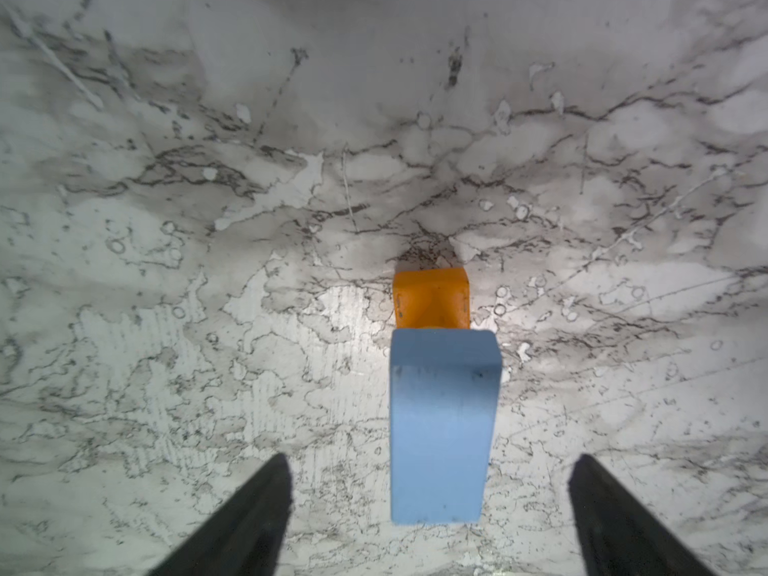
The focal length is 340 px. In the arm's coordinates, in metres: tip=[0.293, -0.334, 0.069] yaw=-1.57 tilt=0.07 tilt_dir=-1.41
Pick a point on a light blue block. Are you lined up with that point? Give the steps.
Light blue block: at (447, 364)
Going straight down, the gripper lands at: (425, 464)
Offset right in the picture ≈ 0.006 m
Offset up in the picture ≈ 0.032 m
Picture right, in the arm's axes = (cos(yaw), sin(yaw)) = (cos(-1.57), sin(-1.57)) = (0.001, -1.000)
Picture up, in the arm's axes = (-sin(yaw), cos(yaw)) = (1.000, 0.001)
Move = offset right × picture right + offset up × picture up = 0.006 × (0.001, -1.000) + 0.032 × (1.000, 0.001) = (0.032, -0.006) m
New position = tip + move = (0.293, -0.334) + (0.032, -0.006) = (0.325, -0.340) m
Length of the move = √(0.032² + (-0.006)²) = 0.033 m
Lined up (within 0.02 m)? 0.033 ≥ 0.02, so no
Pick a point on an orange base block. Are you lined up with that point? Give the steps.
Orange base block: at (430, 294)
Going straight down, the gripper lands at: (425, 464)
Offset right in the picture ≈ 0.005 m
Offset up in the picture ≈ 0.027 m
Picture right, in the arm's axes = (cos(yaw), sin(yaw)) = (cos(-1.57), sin(-1.57)) = (0.001, -1.000)
Picture up, in the arm's axes = (-sin(yaw), cos(yaw)) = (1.000, 0.001)
Move = offset right × picture right + offset up × picture up = 0.005 × (0.001, -1.000) + 0.027 × (1.000, 0.001) = (0.027, -0.005) m
New position = tip + move = (0.293, -0.334) + (0.027, -0.005) = (0.320, -0.339) m
Length of the move = √(0.027² + (-0.005)²) = 0.027 m
Lined up (within 0.02 m)? 0.027 ≥ 0.02, so no
